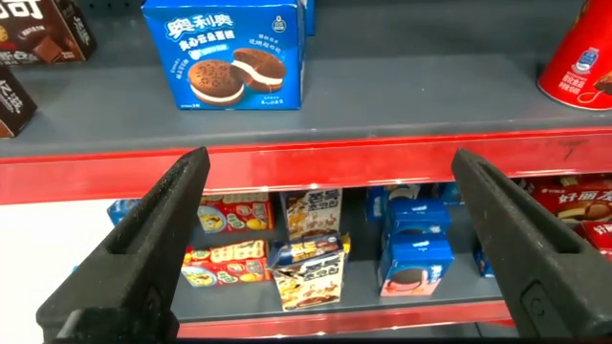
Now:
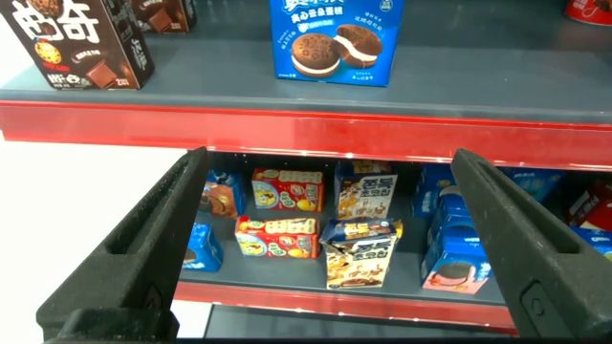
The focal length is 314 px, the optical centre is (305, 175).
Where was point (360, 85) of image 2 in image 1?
[270, 110]
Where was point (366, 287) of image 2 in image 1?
[324, 303]
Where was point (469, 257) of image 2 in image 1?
[419, 262]
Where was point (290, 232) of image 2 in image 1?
[237, 258]
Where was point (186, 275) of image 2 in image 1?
hidden
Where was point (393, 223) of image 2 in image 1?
[340, 237]
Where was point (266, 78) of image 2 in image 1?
[171, 110]
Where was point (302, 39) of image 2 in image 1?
[198, 67]
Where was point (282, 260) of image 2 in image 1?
[235, 287]
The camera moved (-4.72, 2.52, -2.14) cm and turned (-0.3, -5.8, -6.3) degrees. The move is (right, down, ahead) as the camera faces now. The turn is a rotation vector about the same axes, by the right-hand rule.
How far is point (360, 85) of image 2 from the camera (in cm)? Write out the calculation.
Same point in image 1: (270, 110)
Lens distortion: small
With the camera's turn undone = (270, 110) rotated by (0.3, 5.8, 6.3) degrees = (309, 107)
Shift in x = 309 - 360 = -51 px
Pixels from centre = 309 - 305 = 4 px
Depth = (focal length * move right - pixels from centre * move ahead) / shift = (314 * (-4.72) - 4 * (-2.14)) / (-51) = (-1482.08 - (-8.56)) / (-51) = -1473.52 / (-51) = 28.9 cm
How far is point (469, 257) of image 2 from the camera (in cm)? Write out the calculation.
Same point in image 1: (419, 262)
Lens distortion: small
With the camera's turn undone = (419, 262) rotated by (0.3, 5.8, 6.3) degrees = (445, 278)
Shift in x = 445 - 469 = -24 px
Pixels from centre = 445 - 305 = 140 px
Depth = (focal length * move right - pixels from centre * move ahead) / shift = (314 * (-4.72) - 140 * (-2.14)) / (-24) = (-1482.08 - (-299.6)) / (-24) = -1182.48 / (-24) = 49.3 cm
